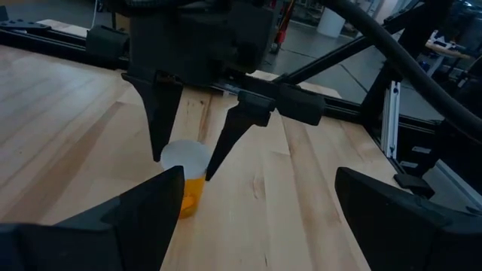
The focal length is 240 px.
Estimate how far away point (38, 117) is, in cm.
30.3
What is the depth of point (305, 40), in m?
4.272
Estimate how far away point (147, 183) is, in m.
0.085
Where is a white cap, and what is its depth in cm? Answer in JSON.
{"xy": [184, 153], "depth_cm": 21.8}
